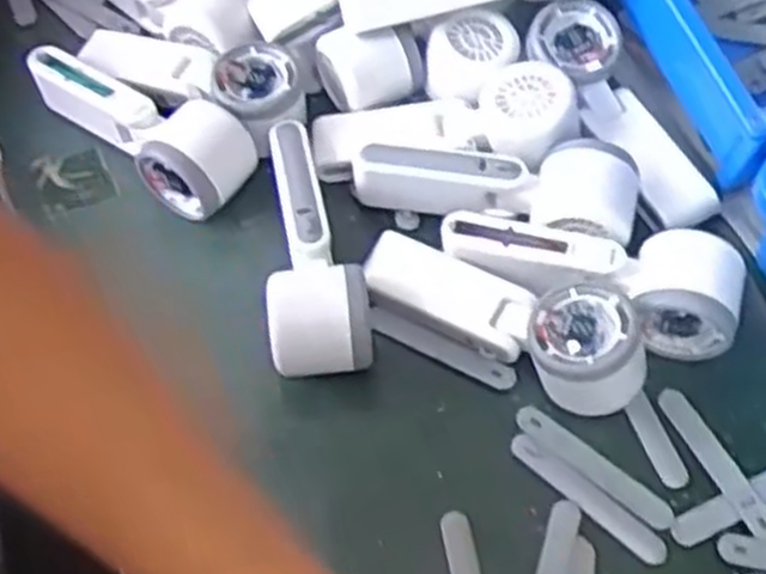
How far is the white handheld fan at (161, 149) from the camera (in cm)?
61.9
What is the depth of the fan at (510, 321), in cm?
54.2
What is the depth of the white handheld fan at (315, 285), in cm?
57.4
